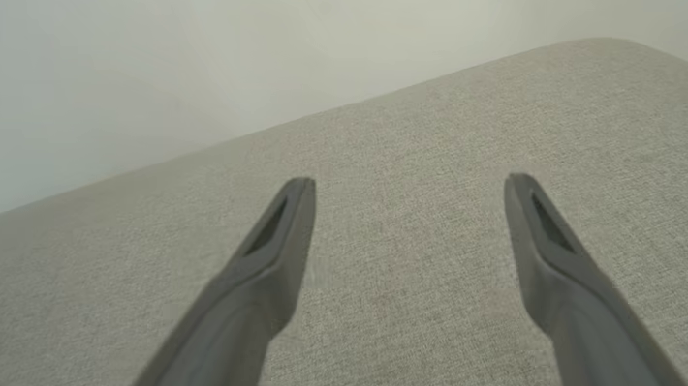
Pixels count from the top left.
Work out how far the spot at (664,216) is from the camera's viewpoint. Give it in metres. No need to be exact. 0.22
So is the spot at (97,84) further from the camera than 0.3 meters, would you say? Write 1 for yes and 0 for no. 1
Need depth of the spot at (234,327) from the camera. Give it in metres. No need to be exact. 0.08
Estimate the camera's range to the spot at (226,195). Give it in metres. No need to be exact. 0.36
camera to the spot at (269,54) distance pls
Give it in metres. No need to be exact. 0.60
